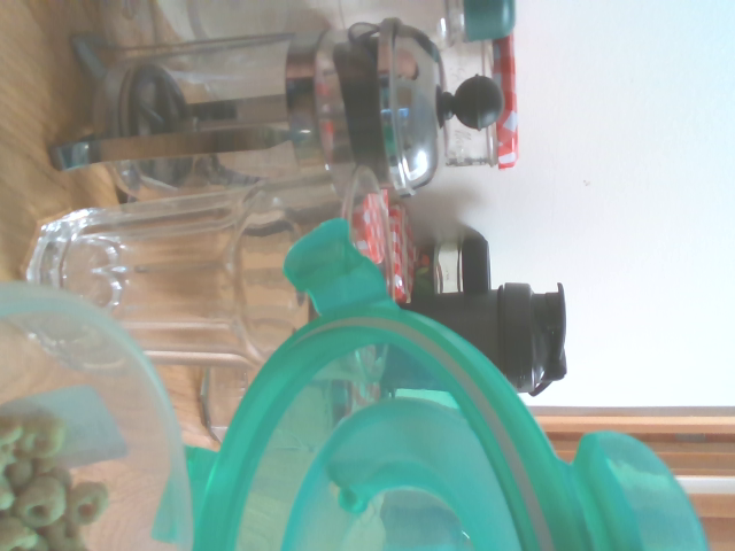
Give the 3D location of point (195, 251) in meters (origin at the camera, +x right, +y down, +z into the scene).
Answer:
(-0.065, -0.010, 0.264)

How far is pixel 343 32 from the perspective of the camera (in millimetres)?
273

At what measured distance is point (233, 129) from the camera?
0.939 ft

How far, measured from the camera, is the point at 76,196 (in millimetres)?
302

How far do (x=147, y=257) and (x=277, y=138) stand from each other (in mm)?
69

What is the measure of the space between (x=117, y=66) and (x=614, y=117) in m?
0.326

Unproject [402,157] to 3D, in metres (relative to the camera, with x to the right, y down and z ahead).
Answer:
(0.014, -0.047, 0.272)

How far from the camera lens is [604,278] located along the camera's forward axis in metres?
0.672

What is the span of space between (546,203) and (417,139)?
0.328 m

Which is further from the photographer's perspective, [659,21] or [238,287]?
[659,21]

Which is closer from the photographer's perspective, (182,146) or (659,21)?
(182,146)

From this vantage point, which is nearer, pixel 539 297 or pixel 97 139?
pixel 97 139

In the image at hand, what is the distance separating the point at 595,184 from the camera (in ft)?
1.788

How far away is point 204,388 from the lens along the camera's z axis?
1.416 ft

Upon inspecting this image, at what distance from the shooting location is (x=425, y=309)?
1.998 ft

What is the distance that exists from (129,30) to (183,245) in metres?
0.142

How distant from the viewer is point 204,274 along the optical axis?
0.263m
